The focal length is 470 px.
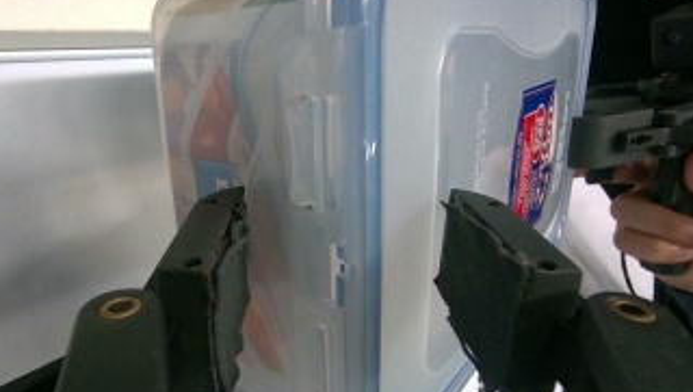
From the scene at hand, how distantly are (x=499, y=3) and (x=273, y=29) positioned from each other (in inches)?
3.19

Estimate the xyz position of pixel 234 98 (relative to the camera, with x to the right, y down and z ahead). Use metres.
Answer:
(-0.026, -0.023, 0.109)

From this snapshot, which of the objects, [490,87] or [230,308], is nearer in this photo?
[230,308]

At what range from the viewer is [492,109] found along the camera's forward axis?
0.533 ft

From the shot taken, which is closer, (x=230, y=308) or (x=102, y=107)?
(x=230, y=308)

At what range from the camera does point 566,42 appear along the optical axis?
0.214 metres

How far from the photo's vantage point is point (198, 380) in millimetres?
75

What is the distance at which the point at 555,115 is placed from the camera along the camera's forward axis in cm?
21.6

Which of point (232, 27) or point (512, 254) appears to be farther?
point (232, 27)

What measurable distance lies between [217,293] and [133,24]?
0.151 meters

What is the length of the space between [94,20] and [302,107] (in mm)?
125

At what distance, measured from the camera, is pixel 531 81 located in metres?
0.190

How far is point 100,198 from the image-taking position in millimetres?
148

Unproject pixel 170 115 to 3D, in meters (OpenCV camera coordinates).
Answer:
(-0.053, -0.024, 0.137)

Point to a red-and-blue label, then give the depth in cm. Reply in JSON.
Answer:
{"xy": [535, 152], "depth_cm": 20.5}

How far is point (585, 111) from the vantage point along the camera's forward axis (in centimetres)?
27.2

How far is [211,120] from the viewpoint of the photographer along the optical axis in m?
0.121

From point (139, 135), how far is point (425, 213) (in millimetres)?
115
